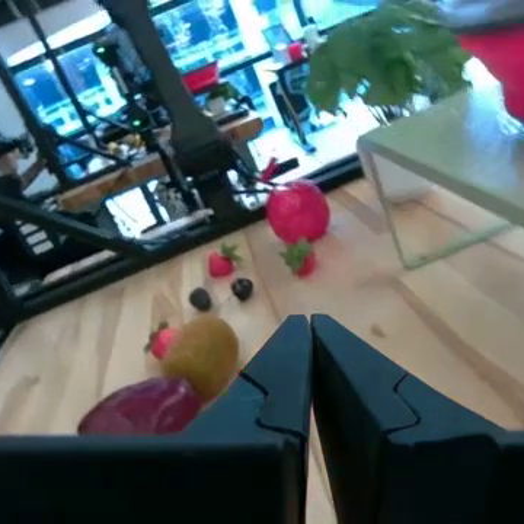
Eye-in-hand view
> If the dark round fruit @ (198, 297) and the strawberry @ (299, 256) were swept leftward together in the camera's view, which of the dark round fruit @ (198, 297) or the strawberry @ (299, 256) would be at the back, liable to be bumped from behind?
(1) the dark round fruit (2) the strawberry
2
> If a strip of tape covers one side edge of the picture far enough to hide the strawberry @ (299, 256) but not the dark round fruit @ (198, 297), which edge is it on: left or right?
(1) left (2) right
2
